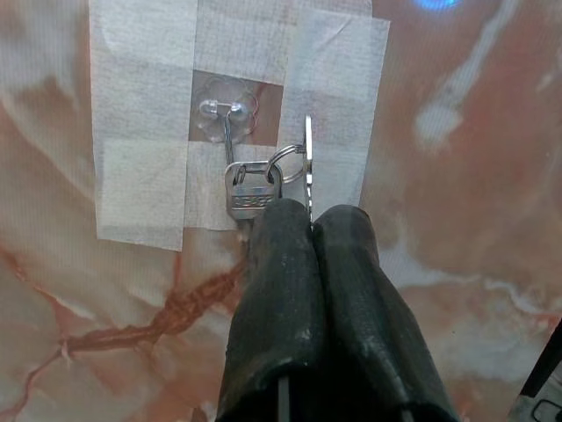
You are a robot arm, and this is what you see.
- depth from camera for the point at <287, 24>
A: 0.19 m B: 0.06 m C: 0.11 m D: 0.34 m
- C
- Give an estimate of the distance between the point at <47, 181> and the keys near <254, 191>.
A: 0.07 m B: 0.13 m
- A
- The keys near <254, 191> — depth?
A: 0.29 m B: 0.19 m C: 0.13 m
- C
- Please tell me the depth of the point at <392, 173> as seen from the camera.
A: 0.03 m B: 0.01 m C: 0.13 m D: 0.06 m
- C
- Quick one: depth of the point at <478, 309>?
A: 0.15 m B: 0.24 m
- A
